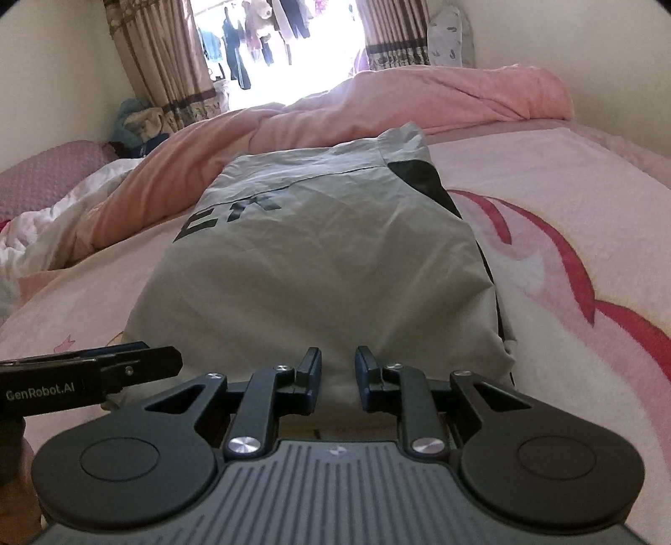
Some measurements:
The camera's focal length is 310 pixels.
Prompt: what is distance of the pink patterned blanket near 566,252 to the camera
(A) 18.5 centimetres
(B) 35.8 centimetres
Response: A

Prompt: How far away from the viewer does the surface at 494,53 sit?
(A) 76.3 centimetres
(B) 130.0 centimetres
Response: B

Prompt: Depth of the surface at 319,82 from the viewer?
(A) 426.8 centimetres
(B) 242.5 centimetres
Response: B

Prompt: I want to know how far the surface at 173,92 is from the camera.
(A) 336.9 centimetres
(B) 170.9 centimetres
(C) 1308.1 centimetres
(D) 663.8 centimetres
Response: B

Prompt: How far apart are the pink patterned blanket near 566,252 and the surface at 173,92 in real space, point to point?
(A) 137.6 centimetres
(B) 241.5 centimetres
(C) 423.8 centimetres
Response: B

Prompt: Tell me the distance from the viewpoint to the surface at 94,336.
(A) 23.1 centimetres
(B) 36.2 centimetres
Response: A

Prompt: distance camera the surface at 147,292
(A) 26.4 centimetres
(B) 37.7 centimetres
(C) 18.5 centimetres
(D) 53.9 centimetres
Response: C

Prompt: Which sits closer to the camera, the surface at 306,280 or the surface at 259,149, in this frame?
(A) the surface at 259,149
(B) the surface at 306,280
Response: B

